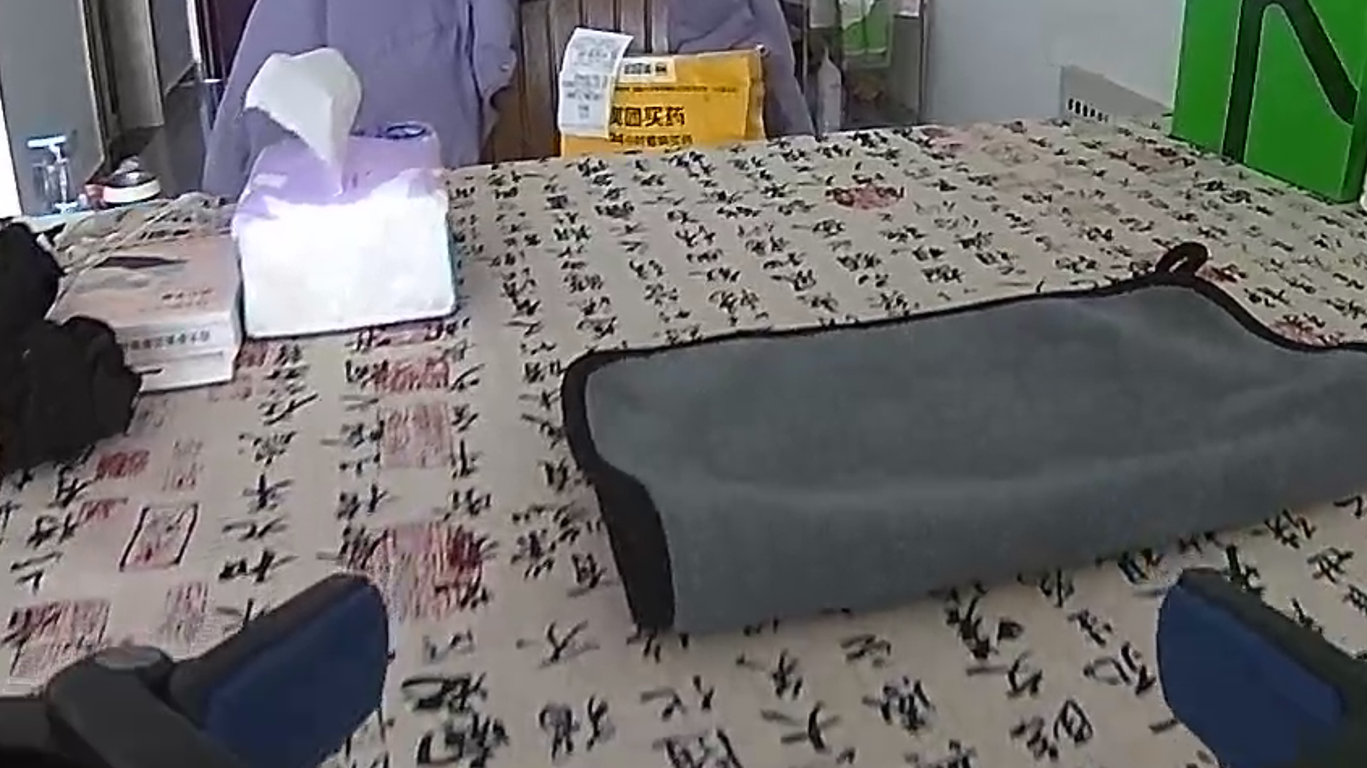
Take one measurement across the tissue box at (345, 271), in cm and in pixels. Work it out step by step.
Physical size ≈ 7.6 cm
Edge pixels: (333, 166), (352, 329)
Apparent size = √((352 − 333)² + (329 − 166)²) = 164 px
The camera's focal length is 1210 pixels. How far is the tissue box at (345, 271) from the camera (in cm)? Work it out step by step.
Distance = focal length × physical size ÷ apparent size = 1210 × 7.6 ÷ 164 = 56.1 cm
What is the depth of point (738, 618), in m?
0.342
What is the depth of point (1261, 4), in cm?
74.8
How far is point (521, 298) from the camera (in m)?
0.579
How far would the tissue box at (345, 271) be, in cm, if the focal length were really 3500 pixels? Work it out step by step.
Distance = focal length × physical size ÷ apparent size = 3500 × 7.6 ÷ 164 = 162.2 cm
